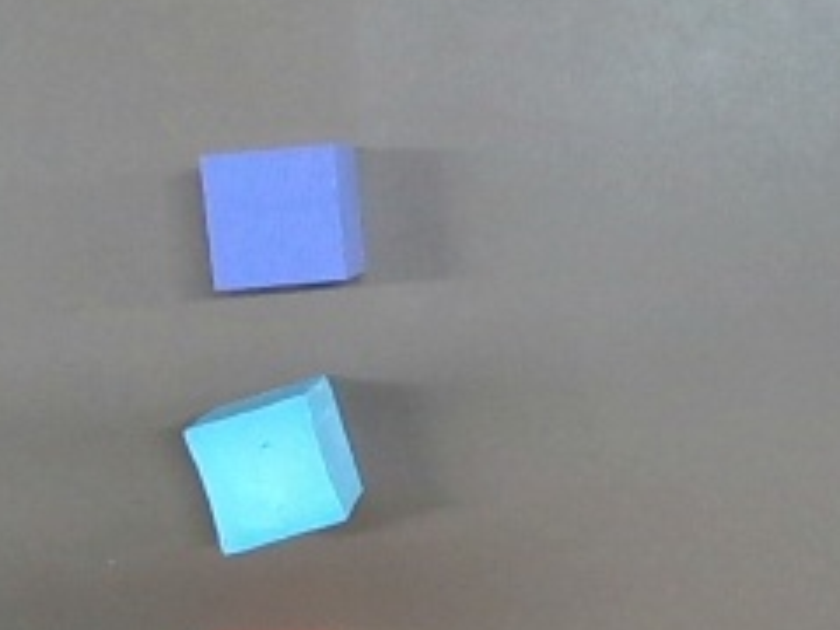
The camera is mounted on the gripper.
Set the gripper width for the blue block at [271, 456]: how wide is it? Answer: 2.7 inches
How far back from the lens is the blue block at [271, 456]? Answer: The blue block at [271, 456] sits about 23.9 inches away.
